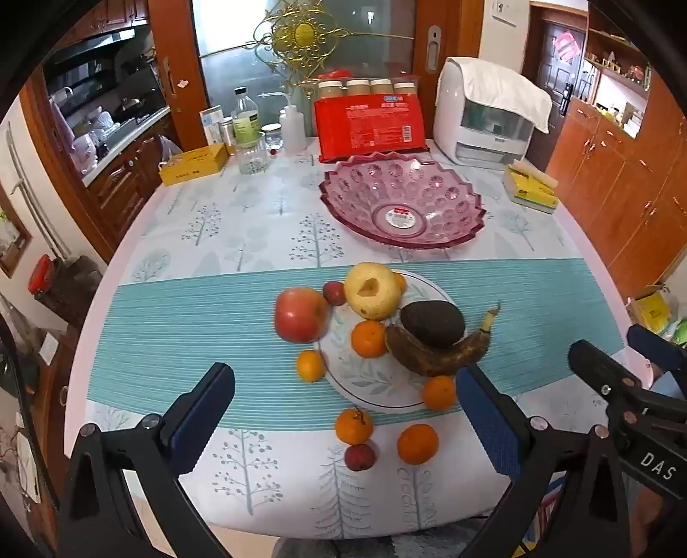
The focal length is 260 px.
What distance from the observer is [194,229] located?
0.456m

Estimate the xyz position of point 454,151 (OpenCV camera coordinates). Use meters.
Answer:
(0.285, -0.353, 0.559)

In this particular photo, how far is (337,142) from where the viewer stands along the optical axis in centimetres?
53.3

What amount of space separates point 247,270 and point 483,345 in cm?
34.8

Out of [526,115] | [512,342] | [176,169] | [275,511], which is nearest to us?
[275,511]

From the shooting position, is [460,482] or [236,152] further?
[236,152]

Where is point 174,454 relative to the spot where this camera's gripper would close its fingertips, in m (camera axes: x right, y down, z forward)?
(-0.051, 0.015, -0.073)

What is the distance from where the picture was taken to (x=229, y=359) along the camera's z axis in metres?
0.311

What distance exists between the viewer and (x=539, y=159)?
80.49 inches

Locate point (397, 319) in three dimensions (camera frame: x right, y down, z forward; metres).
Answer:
(0.074, 0.038, 0.342)

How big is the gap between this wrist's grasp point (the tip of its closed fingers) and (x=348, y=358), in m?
0.189

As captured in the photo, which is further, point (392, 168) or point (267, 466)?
point (392, 168)

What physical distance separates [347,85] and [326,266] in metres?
0.451

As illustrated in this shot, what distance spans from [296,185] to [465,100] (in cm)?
43.8

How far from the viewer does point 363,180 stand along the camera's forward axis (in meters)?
0.474

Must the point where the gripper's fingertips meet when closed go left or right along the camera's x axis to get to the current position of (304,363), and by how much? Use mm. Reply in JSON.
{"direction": "left", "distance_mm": 41}

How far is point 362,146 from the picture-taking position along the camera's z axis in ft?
1.804

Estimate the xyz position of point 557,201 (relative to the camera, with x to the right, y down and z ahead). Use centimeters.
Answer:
(53.0, -22.0, 46.0)

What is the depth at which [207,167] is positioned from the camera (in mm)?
566

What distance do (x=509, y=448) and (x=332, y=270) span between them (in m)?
0.347

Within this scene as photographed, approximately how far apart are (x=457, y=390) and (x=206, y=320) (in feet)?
1.121

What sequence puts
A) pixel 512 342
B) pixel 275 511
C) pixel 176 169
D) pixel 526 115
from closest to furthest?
pixel 275 511
pixel 512 342
pixel 526 115
pixel 176 169

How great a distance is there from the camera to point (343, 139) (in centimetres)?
53.1

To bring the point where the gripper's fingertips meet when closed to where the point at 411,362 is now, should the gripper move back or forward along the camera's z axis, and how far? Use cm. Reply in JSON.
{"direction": "forward", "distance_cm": 14.6}

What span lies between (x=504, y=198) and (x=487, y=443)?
620 mm

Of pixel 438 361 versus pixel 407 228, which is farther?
pixel 407 228

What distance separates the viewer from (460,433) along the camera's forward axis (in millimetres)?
254
